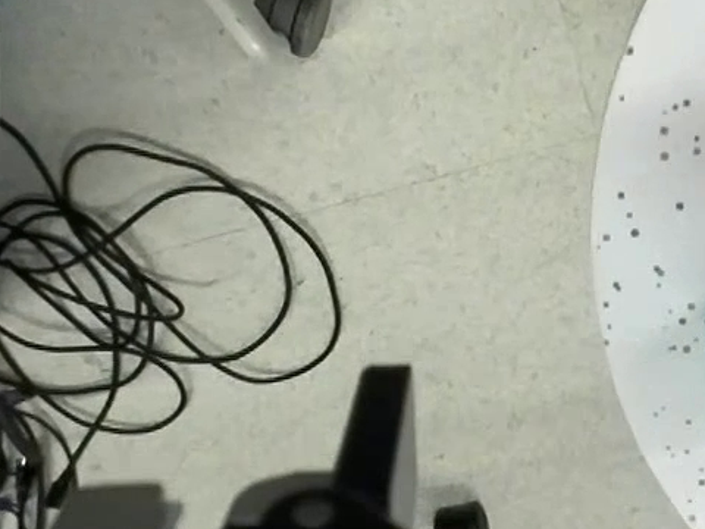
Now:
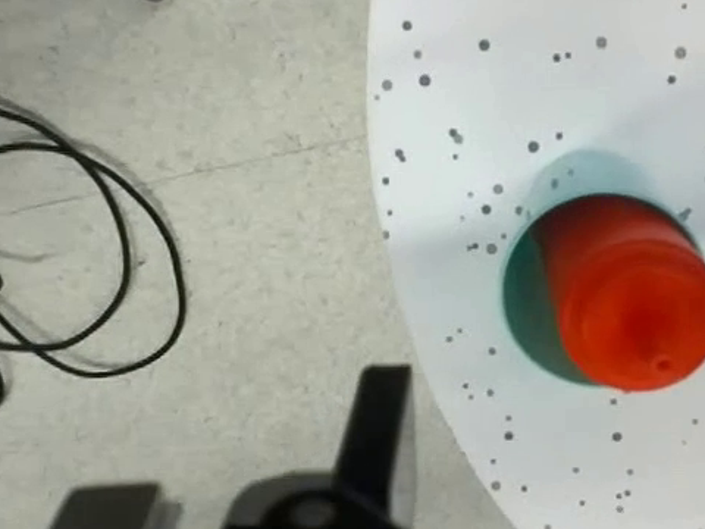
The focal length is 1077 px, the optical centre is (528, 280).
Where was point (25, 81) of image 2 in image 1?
[192, 131]
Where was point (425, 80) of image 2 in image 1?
[635, 232]
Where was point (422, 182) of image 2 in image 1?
[633, 304]
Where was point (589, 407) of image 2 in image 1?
out of view
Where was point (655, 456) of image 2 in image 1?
out of view
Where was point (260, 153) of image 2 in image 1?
[401, 182]
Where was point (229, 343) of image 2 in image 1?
[380, 348]
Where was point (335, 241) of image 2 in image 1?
[470, 255]
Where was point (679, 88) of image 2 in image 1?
out of view
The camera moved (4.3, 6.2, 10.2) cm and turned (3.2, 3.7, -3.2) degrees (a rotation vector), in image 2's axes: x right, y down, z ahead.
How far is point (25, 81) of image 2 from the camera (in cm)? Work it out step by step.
Same point in image 1: (192, 131)
Lens distortion: small
With the camera's turn undone = (192, 131) rotated by (-3.2, -3.7, 3.2) degrees = (124, 169)
Disparity in x = 124 - 25 = 99 px
Pixels from centre = 124 - 528 = -404 px
Depth = (focal length × move right - pixels from centre × move ahead) / disparity = (1077 × 4.3 - (-404) × 10.2) / 99 = (4631.1 - (-4120.8)) / 99 = 8751.9 / 99 = 88.4 cm
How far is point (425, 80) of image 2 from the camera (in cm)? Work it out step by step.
Same point in image 1: (635, 232)
Lens distortion: small
With the camera's turn undone = (635, 232) rotated by (-3.2, -3.7, 3.2) degrees = (566, 296)
Disparity in y = 296 - 80 = 216 px
Pixels from centre = 296 - 280 = 16 px
Depth = (focal length × move down - pixels from centre × move ahead) / disparity = (1077 × 6.2 - 16 × 10.2) / 216 = (6677.4 - 163.2) / 216 = 6514.2 / 216 = 30.2 cm
